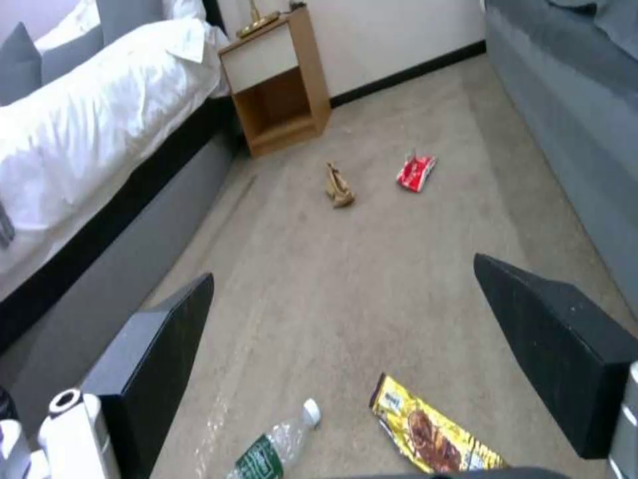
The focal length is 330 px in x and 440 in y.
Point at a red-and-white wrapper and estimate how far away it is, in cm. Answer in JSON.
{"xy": [416, 172], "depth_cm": 101.0}
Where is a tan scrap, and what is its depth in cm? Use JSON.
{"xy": [338, 187], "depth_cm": 109.8}
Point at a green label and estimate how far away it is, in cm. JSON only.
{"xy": [268, 448], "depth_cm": 49.9}
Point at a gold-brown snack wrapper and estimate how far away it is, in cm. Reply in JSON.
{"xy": [432, 435], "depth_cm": 47.8}
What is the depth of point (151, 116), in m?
1.17
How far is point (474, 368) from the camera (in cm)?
53.7
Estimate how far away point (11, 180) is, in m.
0.76
